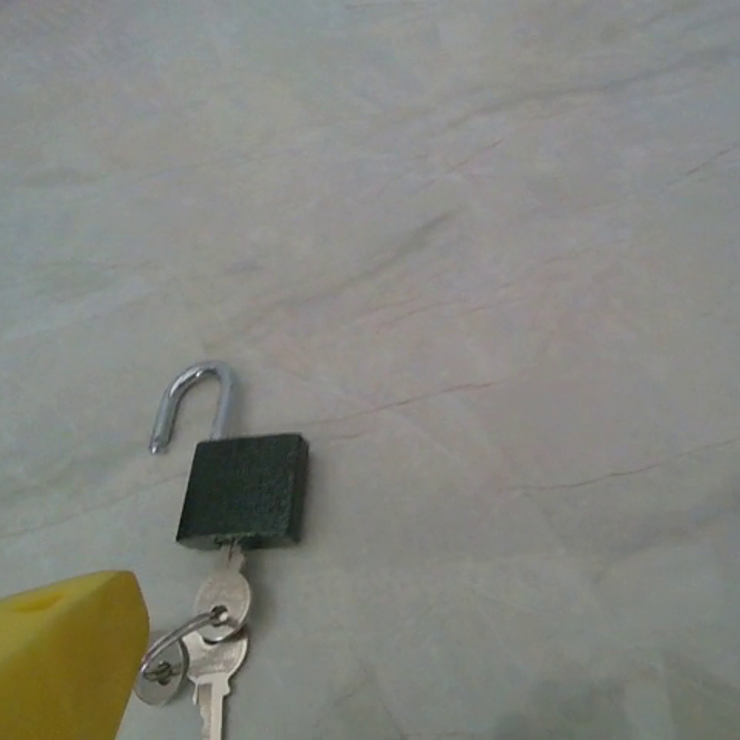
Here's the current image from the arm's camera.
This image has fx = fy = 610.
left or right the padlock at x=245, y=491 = left
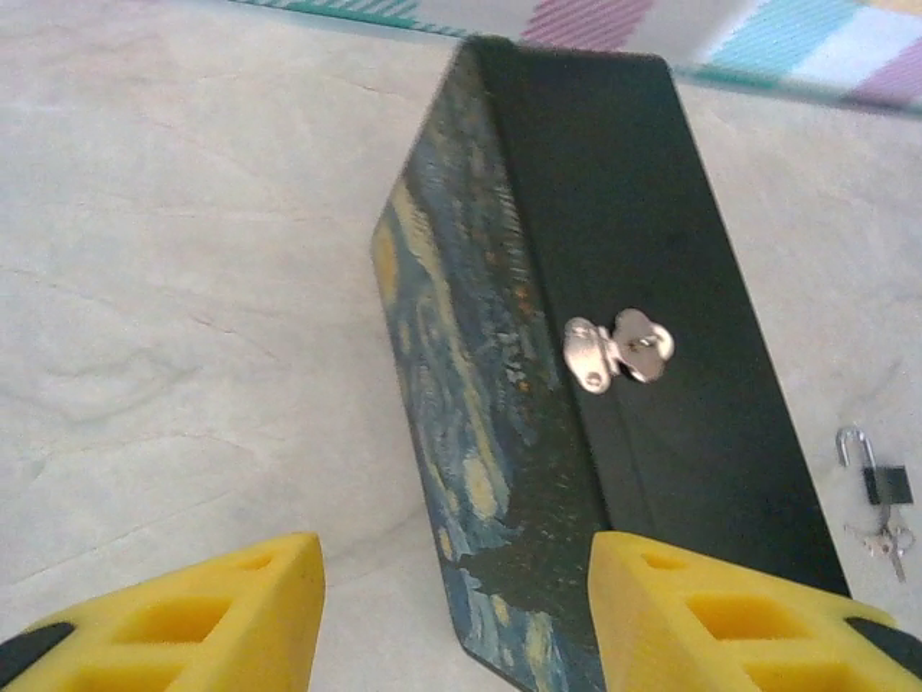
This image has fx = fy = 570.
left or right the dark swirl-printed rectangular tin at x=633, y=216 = right
